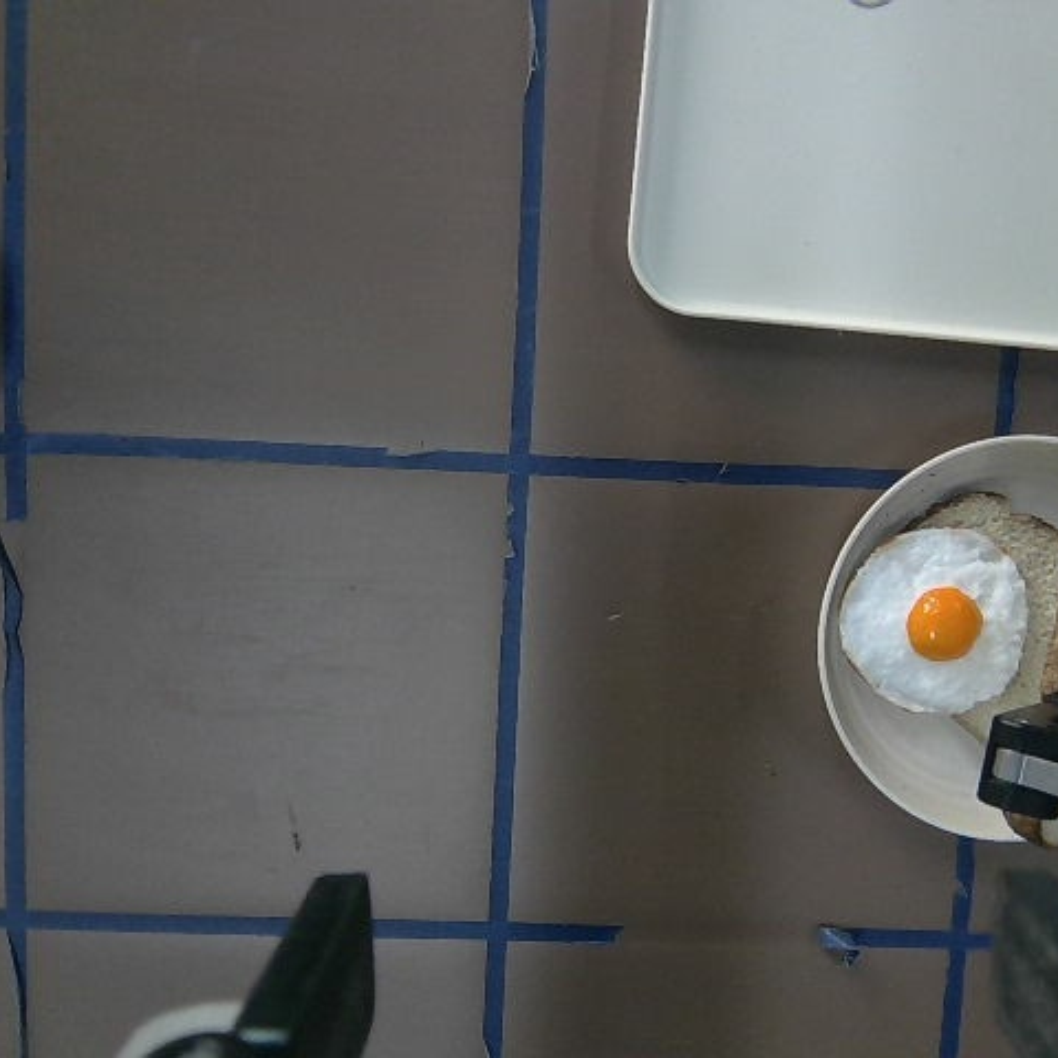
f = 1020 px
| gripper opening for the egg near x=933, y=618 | 3.5 inches |
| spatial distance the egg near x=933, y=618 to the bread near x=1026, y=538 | 2.5 inches |
